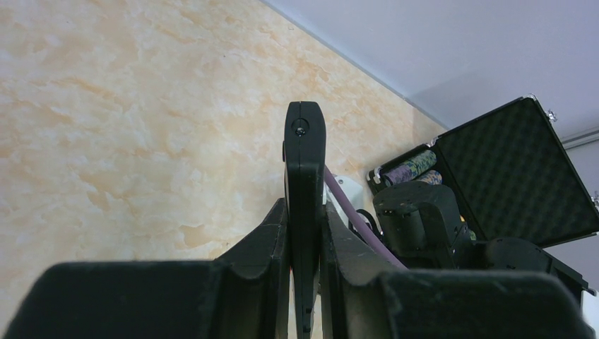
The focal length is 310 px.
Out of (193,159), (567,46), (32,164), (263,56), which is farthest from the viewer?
(567,46)

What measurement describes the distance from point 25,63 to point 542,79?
0.923m

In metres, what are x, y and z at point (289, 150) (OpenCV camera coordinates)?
(-0.005, -0.006, 0.099)

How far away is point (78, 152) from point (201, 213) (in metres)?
0.155

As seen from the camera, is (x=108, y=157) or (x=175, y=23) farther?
(x=175, y=23)

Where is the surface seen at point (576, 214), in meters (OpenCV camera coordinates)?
(0.529, 0.087, 0.587)

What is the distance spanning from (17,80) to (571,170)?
871mm

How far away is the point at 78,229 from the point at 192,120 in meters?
0.192

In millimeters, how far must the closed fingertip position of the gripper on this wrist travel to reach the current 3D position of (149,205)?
287

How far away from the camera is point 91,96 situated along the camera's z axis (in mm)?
369

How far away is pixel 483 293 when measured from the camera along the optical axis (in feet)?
0.109

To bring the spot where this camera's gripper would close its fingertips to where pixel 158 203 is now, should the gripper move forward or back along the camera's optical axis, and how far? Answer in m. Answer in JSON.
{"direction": "forward", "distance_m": 0.223}

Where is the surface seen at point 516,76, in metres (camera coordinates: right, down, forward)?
(0.484, -0.212, 0.688)

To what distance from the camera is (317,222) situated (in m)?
0.107

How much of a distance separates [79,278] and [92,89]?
1.405 feet

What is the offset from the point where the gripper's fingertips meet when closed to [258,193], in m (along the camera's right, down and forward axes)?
(-0.068, 0.015, 0.302)

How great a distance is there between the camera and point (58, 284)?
0.110ft

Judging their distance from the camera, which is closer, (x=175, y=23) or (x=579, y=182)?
(x=175, y=23)

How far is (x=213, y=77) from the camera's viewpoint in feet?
1.559

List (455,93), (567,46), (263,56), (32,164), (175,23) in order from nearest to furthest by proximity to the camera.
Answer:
(32,164)
(175,23)
(263,56)
(567,46)
(455,93)

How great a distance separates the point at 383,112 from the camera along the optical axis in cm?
69.0

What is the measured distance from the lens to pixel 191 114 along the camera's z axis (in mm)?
435

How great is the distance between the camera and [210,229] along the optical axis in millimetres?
397

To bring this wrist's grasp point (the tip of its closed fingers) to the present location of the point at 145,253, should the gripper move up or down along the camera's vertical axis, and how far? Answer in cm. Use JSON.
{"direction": "down", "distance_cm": 7.7}

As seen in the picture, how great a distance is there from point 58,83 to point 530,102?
0.764 metres

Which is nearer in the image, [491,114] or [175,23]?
[175,23]

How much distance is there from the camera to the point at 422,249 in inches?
10.78
